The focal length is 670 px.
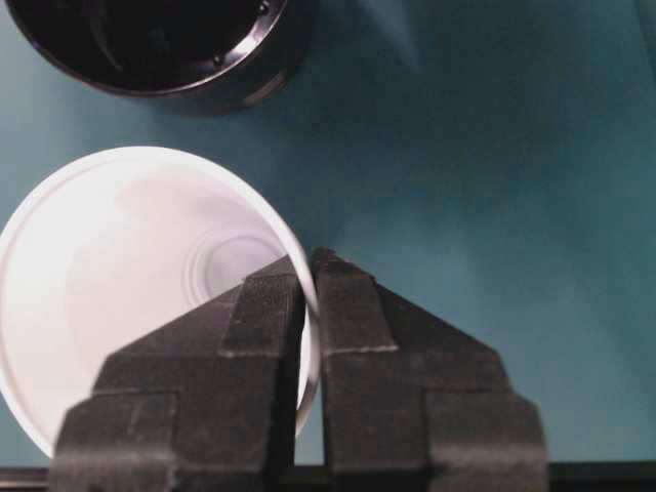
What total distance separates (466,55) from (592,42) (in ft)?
0.13

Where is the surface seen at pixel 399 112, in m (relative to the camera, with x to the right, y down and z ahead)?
(0.025, -0.047, 0.219)

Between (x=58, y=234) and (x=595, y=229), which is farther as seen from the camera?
(x=595, y=229)

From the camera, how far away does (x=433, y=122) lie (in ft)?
0.72

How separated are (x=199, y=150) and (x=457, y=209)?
89 millimetres

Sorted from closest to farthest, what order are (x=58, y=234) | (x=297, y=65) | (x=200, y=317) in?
(x=200, y=317), (x=58, y=234), (x=297, y=65)

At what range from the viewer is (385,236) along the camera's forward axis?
22.3 cm

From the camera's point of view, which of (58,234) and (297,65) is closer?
(58,234)

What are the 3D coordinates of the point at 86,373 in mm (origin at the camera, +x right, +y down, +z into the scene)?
(-61, 30, 172)

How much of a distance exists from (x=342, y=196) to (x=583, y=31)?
0.09 meters

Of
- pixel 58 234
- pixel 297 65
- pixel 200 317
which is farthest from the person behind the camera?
pixel 297 65

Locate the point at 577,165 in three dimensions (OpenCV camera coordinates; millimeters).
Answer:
(82, -29, 216)

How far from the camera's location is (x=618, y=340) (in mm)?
221

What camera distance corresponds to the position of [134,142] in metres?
0.23

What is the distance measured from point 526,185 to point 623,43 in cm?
5.4

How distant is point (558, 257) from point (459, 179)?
41 millimetres

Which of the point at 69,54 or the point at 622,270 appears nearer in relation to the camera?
the point at 69,54

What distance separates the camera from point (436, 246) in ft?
0.73

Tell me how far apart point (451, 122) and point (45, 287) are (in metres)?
0.13

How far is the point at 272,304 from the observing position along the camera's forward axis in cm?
10.8

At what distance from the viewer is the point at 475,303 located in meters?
0.22

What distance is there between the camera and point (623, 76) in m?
0.21

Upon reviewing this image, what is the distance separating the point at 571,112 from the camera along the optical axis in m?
0.21
